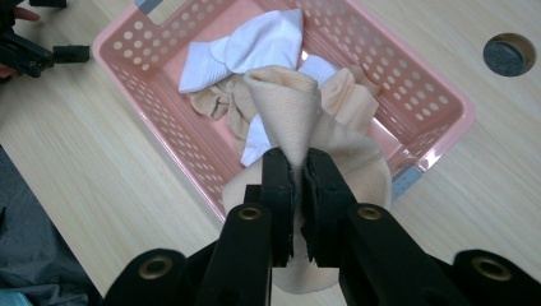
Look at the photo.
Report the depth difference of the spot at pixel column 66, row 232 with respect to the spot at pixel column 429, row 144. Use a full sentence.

From the viewpoint, the spot at pixel column 66, row 232 is farther than the spot at pixel column 429, row 144 by approximately 11.7 centimeters.

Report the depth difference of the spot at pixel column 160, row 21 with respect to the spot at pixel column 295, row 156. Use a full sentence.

From the viewpoint, the spot at pixel column 160, row 21 is farther than the spot at pixel column 295, row 156 by approximately 19.7 centimeters.

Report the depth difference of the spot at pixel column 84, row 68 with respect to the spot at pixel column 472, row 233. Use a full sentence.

From the viewpoint, the spot at pixel column 84, row 68 is farther than the spot at pixel column 472, row 233 by approximately 9.4 centimeters.

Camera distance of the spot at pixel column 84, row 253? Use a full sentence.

The spot at pixel column 84, row 253 sits 33.1 centimeters from the camera.

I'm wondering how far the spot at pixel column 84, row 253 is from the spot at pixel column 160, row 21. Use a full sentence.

Taking depth into account, the spot at pixel column 160, row 21 and the spot at pixel column 84, row 253 are 28.7 centimeters apart.

